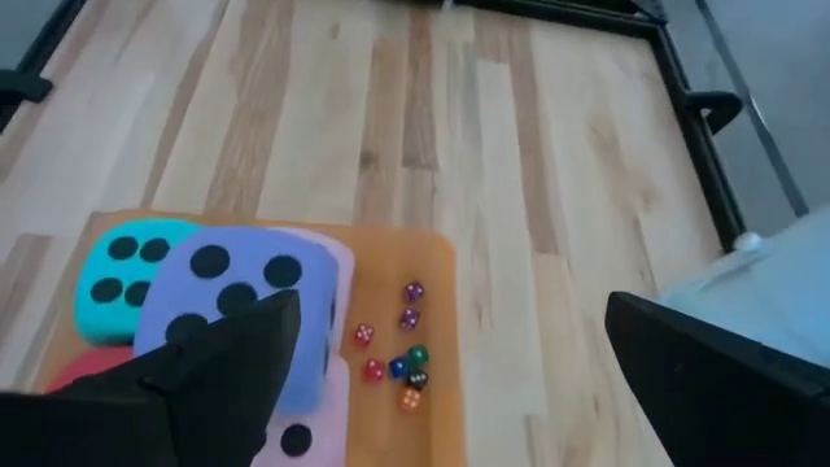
Query: To centre the purple die at pixel 245,269 in a zoomed-in view, which direction should the view window pan, right or left?
[A] right
[B] left
Result: B
Query: Would a gripper entering from the left border of the photo reach the purple die at pixel 245,269 sooner than one entering from the right border?
[A] no
[B] yes
Result: B
Query: Suppose a robot drags the teal die at pixel 112,292 a little to the left. Relative to the image, is that away from the centre or toward the centre?
[A] toward the centre
[B] away from the centre
Result: B
